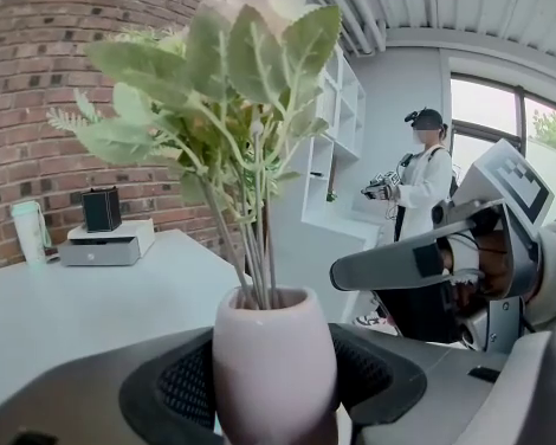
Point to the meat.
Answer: The camera can't see the meat from here.
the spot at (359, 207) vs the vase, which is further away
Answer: Given the spot at (359, 207) and the vase, the farther one from the lens is the spot at (359, 207).
